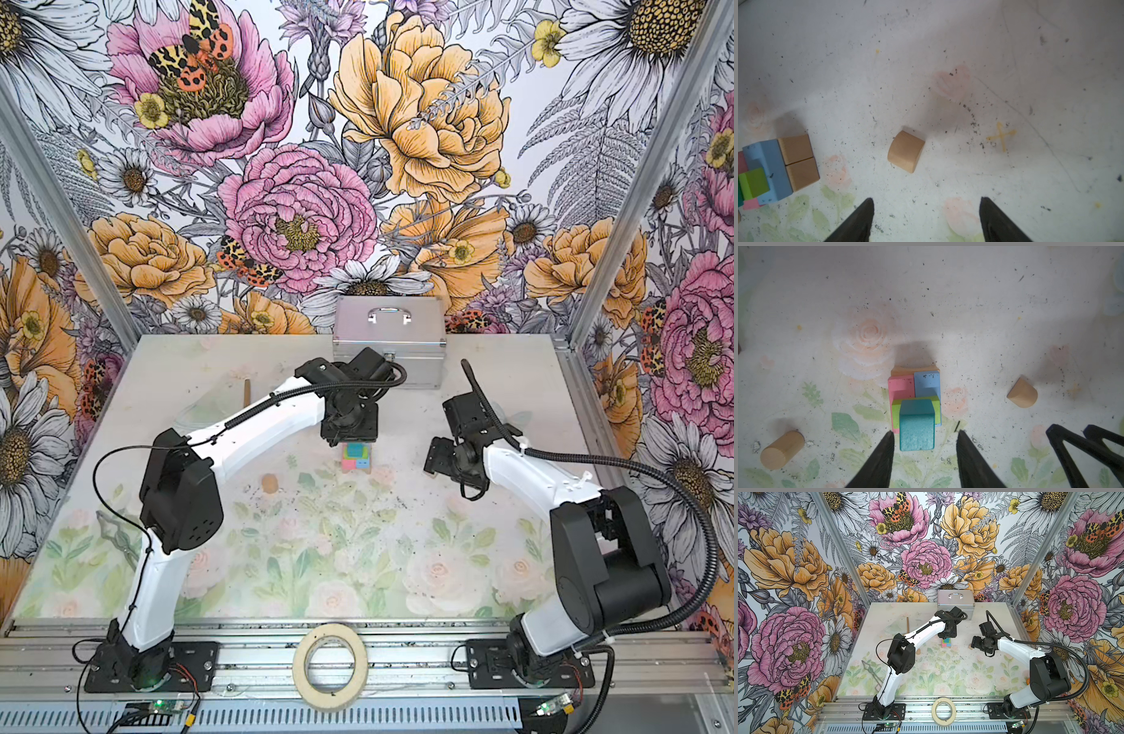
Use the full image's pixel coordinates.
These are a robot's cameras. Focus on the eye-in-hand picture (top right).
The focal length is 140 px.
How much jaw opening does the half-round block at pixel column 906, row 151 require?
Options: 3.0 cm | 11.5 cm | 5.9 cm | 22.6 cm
3.0 cm
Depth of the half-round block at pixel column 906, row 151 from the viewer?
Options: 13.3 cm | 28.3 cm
13.3 cm
